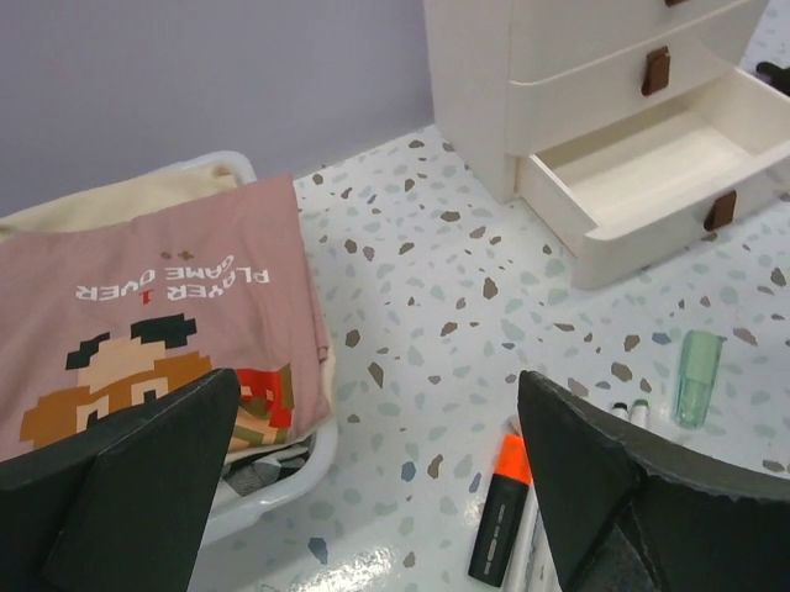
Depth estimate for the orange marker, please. 357 millimetres
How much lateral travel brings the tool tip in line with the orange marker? right 89 millimetres
